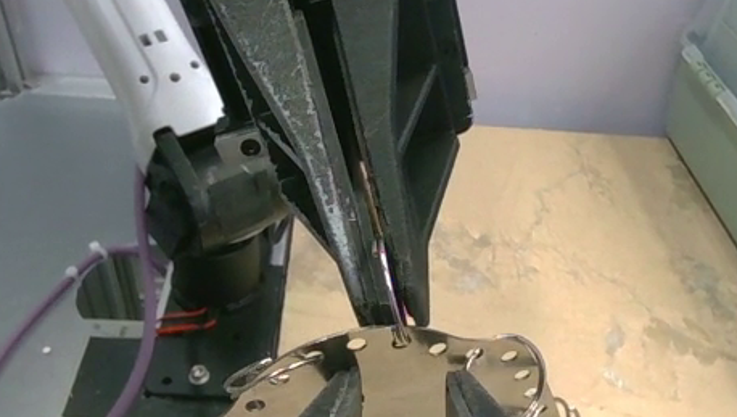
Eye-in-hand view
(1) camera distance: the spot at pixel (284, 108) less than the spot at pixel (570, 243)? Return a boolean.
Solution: True
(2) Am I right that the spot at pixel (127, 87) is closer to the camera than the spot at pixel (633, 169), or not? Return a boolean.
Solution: True
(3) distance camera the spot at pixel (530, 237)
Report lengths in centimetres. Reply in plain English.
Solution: Roughly 61.6 cm.
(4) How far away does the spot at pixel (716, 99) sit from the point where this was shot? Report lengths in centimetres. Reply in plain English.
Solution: Approximately 61.1 cm.
